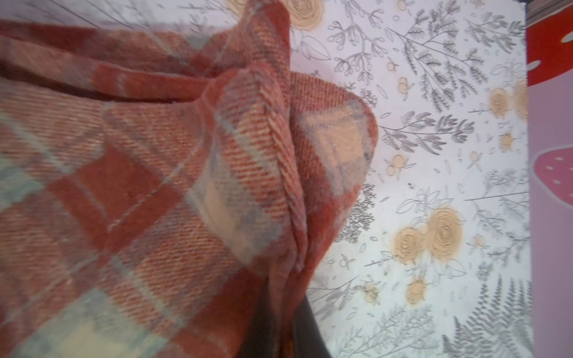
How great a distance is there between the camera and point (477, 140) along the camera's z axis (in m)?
0.196

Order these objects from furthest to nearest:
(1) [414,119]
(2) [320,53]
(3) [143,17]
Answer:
(1) [414,119]
(2) [320,53]
(3) [143,17]

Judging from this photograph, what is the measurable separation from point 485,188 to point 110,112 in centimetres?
29.8

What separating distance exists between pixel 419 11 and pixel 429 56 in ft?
0.126

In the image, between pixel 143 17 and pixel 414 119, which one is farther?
pixel 414 119

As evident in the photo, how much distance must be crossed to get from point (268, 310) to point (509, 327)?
0.930ft

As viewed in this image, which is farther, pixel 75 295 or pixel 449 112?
pixel 449 112

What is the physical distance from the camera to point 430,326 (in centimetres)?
17.8

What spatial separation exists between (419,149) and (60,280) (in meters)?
0.241

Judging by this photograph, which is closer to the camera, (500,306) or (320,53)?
(320,53)

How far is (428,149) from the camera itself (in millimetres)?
181

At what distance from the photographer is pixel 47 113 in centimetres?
8.7

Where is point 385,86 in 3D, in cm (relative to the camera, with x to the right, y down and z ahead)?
(8.7, -7.0, 17.1)

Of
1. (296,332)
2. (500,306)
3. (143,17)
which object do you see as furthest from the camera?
(500,306)

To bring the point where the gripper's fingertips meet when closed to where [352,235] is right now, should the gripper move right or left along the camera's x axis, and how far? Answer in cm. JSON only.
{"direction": "right", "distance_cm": 5.6}

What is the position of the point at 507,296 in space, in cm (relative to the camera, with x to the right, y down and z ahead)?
(22.5, 11.5, 20.2)

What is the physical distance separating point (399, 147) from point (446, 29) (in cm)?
12.1

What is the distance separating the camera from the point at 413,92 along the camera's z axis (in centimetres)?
17.8

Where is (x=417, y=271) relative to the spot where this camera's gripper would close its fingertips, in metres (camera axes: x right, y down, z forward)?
(0.119, 0.029, 0.081)

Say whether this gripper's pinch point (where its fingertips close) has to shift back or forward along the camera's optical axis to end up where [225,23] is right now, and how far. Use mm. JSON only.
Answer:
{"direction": "forward", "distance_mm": 45}

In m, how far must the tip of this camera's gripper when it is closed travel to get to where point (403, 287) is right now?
0.136

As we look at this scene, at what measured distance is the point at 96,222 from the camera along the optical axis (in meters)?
0.086

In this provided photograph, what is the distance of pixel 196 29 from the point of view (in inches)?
5.30

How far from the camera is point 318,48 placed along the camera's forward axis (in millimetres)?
157

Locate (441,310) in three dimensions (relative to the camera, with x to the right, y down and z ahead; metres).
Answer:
(0.143, 0.115, 0.181)

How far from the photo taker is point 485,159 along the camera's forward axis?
0.198 m

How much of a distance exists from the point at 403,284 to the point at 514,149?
0.182m
